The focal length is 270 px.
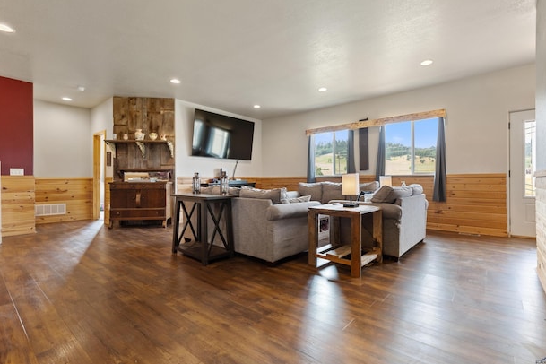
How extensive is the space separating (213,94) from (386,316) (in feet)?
16.9

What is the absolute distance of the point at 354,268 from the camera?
8.46 feet

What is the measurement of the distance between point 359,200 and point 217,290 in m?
2.81

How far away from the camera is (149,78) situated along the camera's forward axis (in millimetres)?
4716

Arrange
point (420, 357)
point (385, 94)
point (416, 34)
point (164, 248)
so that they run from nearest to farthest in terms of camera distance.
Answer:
point (420, 357)
point (416, 34)
point (164, 248)
point (385, 94)

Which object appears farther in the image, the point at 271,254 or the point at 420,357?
the point at 271,254

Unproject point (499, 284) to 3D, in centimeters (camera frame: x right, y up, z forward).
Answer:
(204, -92, 235)

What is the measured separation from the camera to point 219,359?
142 centimetres

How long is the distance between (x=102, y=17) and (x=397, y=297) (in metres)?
4.00

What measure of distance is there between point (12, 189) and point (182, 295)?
4.46 metres

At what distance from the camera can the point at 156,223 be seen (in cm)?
567

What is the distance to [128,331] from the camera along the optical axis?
1.70m

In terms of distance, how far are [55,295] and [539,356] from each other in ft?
11.0

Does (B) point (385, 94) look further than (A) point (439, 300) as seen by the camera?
Yes

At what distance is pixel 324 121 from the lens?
263 inches

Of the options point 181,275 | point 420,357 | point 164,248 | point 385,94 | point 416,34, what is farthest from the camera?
point 385,94

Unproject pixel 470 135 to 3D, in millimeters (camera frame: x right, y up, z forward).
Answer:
(3524, 824, 4672)

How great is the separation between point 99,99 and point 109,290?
5216 millimetres

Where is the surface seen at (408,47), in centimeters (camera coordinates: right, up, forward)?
(182, 180, 352)

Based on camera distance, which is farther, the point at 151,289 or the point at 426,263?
the point at 426,263

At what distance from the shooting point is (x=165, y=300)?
212 cm

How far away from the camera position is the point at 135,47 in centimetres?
359

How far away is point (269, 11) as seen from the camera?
110 inches
